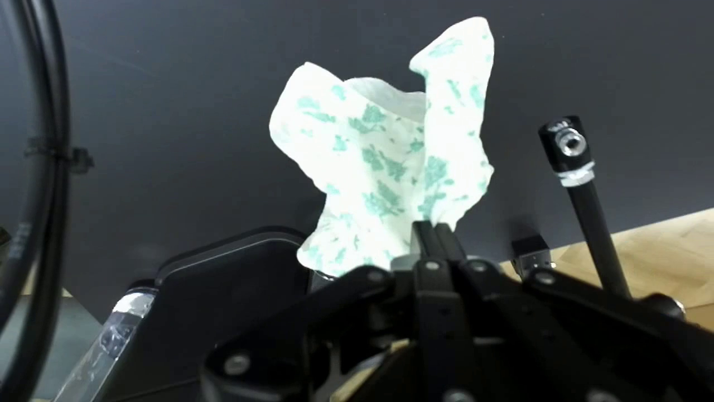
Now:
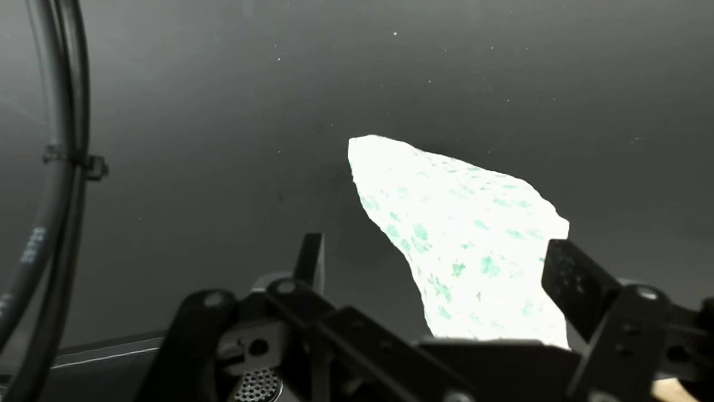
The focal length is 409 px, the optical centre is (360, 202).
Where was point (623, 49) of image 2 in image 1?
out of view
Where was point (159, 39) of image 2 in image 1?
out of view
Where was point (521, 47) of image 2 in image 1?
out of view
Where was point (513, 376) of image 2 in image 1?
on the gripper
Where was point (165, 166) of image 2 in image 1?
[237, 82]
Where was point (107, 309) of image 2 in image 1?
[212, 216]
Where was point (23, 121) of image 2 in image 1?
[104, 61]
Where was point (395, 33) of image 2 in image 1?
out of view
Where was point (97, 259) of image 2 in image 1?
[195, 176]
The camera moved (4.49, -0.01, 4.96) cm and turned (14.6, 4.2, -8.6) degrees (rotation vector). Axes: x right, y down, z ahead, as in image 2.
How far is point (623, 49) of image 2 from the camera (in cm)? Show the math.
In image 1: out of view, so can't triangulate
Depth by eye ≈ 42.5 cm
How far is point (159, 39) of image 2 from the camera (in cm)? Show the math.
In image 1: out of view, so can't triangulate
Depth by eye ≈ 41.3 cm
